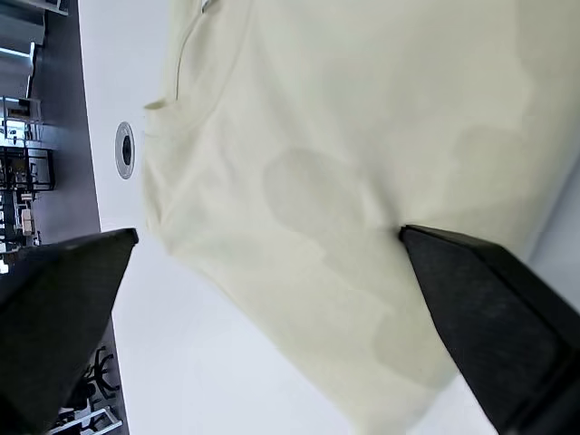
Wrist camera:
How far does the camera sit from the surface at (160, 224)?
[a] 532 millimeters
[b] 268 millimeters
b

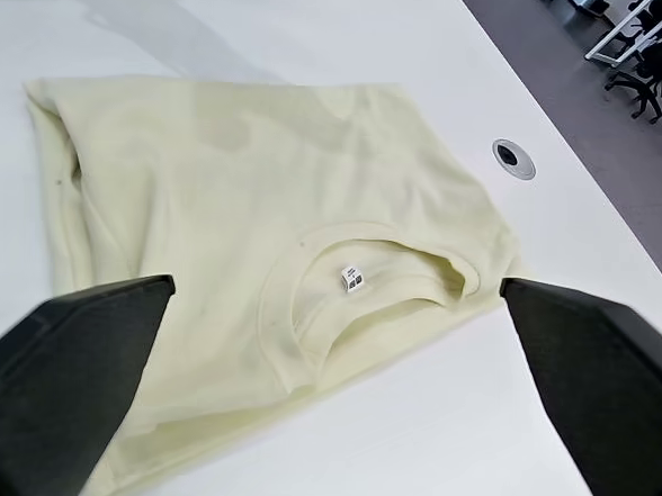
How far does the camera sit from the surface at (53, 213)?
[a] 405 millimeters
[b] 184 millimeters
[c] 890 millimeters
b

